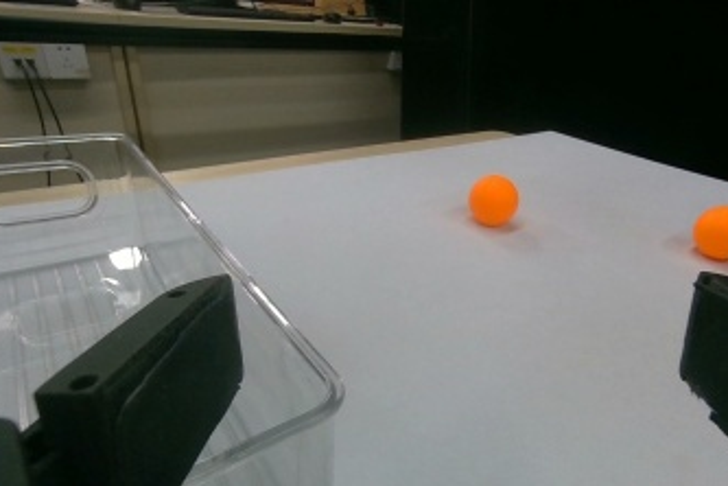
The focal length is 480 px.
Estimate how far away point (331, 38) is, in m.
1.581
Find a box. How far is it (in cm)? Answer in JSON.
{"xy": [71, 248], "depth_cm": 28.2}
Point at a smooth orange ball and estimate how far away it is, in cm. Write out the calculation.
Pixel: (724, 226)
Edge pixels: (723, 206), (723, 259)
Apparent size = 259 − 206 = 53 px
Actual size ≈ 3.9 cm
Distance = focal length × actual size / apparent size = 480 × 3.9 / 53 = 35.3 cm
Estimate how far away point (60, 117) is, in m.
1.237
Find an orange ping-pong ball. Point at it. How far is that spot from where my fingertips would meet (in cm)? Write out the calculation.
Where the fingertips would meet: at (453, 294), depth ≈ 11.4 cm
Orange ping-pong ball: at (495, 193), depth ≈ 36.8 cm
Ahead = object depth − fingertip depth = 36.8 − 11.4 = 25.4 cm
Right of the fingertips ≈ 5.4 cm
Down from the fingertips ≈ -6.1 cm
Straight-line distance = √(ahead² + right² + down²) = √(25.4² + 5.4² + (-6.1)²) = 26.7 cm
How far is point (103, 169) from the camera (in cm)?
27.8
